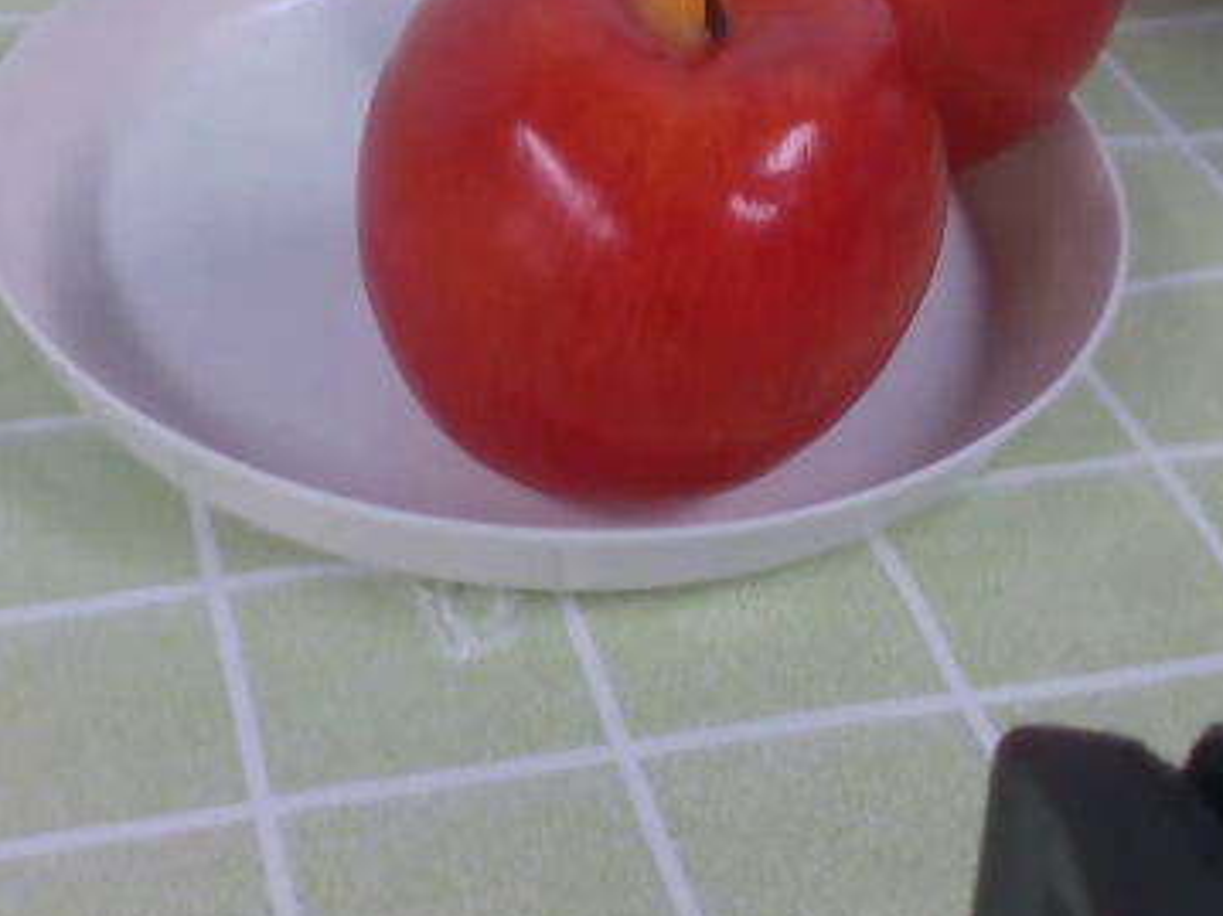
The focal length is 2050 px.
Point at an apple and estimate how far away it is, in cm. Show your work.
Position in the image: (655, 165)
Edge pixels: (362, 269), (934, 126)
Apparent size = sqrt((934 - 362)^2 + (269 - 126)^2) = 590 px
Real size ≈ 7.8 cm
Depth = focal length * real size / apparent size = 2050 * 7.8 / 590 = 27.1 cm
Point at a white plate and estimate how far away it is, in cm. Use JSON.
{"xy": [161, 137], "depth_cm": 36.7}
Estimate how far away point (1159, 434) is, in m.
0.317
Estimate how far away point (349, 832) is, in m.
0.261
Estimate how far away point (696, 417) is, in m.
0.266
